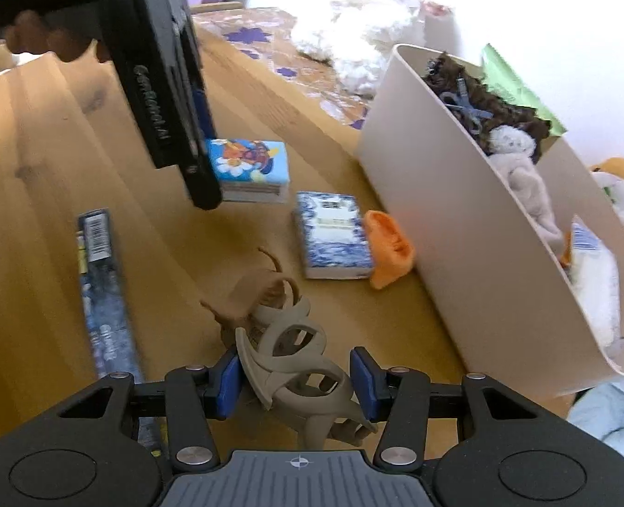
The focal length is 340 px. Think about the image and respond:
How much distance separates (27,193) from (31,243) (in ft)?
0.18

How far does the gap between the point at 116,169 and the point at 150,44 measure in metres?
0.18

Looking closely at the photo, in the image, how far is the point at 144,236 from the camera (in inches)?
8.69

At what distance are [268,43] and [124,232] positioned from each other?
36.4cm

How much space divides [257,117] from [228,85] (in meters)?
0.07

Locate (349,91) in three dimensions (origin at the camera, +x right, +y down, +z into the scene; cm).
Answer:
(4.9, -20.2, 39.6)

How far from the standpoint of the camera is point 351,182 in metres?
0.31

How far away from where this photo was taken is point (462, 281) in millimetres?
218

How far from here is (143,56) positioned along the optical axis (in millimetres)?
93

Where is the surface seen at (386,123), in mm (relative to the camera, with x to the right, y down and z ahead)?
(59, -103, 256)

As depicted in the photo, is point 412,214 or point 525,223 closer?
point 525,223

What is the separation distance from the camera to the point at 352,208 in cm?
25.6

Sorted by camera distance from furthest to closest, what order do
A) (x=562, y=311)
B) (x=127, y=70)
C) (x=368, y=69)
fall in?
(x=368, y=69), (x=562, y=311), (x=127, y=70)

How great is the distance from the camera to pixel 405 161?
0.24m

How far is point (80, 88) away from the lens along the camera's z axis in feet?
0.94

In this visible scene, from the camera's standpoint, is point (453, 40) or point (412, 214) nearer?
point (412, 214)

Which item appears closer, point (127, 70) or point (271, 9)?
point (127, 70)

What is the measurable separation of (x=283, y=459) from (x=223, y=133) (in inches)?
11.57

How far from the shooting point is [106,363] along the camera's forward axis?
15.2cm

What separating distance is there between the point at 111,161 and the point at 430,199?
0.25 meters

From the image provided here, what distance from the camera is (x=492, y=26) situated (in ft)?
1.10

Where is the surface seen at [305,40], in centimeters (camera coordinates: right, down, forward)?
(-0.6, -28.4, 39.7)

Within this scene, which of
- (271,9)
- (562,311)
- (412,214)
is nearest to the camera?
(562,311)
